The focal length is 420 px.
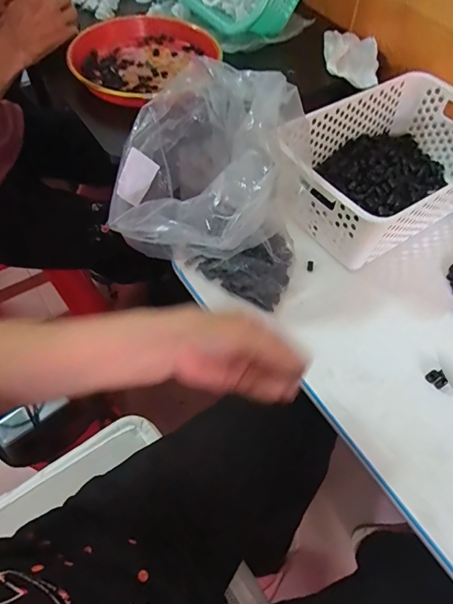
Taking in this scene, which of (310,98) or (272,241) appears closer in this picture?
(272,241)

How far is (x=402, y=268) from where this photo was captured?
58.5 cm

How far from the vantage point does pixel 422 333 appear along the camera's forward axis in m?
0.53

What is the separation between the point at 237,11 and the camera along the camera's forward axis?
746 mm

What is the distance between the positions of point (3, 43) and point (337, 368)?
2.081 feet

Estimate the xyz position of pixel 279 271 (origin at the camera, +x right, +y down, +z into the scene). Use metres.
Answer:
(0.070, -0.039, 0.549)

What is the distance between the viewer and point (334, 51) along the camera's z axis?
2.393 feet

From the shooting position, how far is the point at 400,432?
45.4 centimetres

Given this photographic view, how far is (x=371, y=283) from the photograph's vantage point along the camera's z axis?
1.872ft

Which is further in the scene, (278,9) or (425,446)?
(278,9)

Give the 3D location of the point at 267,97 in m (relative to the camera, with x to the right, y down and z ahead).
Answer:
(0.045, -0.224, 0.464)

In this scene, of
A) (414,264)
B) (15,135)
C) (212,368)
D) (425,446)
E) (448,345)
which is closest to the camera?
(212,368)

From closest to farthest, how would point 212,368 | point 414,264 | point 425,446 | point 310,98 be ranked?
point 212,368 → point 425,446 → point 414,264 → point 310,98

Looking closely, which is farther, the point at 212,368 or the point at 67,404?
the point at 67,404

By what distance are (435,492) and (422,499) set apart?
0.02m

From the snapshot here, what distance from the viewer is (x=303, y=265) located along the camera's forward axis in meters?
0.58

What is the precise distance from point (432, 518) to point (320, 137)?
52.2 centimetres

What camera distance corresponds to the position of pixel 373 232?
509 mm

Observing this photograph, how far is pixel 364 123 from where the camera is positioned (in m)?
0.69

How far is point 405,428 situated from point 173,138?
0.46 meters

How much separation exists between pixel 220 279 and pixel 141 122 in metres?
0.22

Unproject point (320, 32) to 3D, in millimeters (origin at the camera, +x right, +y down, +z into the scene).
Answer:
(171, -486, 768)

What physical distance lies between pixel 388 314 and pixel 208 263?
245 millimetres
